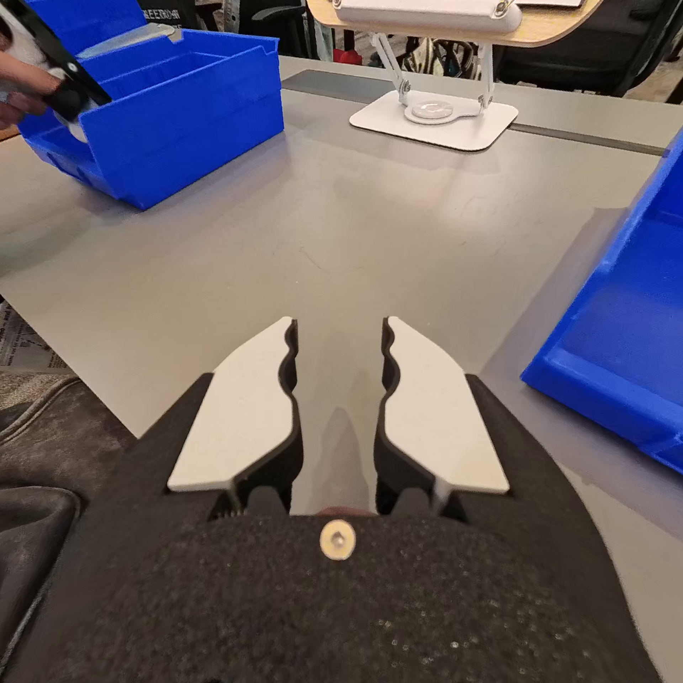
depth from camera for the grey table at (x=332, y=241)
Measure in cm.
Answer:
Approximately 30.2 centimetres.
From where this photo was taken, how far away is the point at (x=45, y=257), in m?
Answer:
Approximately 0.317 metres.
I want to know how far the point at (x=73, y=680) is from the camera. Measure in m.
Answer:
Approximately 0.036 metres.
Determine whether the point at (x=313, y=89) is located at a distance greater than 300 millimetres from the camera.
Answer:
Yes.
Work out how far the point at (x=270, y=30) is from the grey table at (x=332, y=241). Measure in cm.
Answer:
Approximately 151.3 centimetres.
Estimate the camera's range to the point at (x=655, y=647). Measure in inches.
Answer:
Approximately 5.0 inches.
